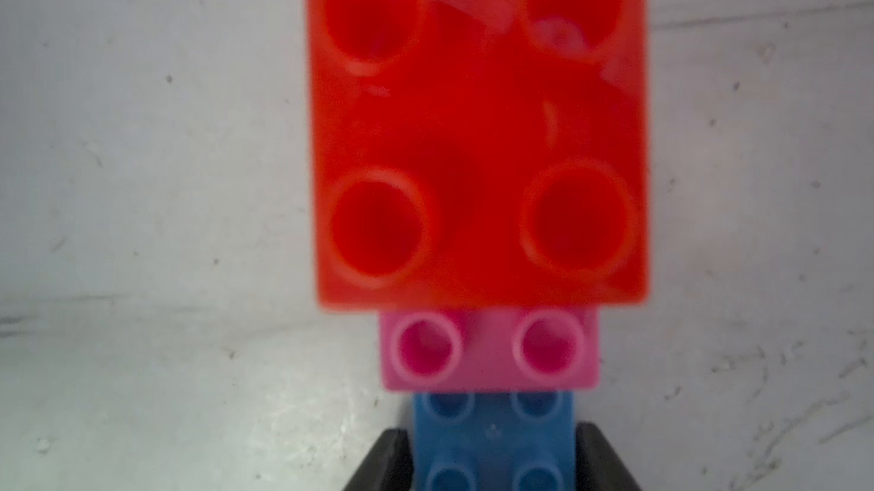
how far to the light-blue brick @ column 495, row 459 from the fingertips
1.9 cm
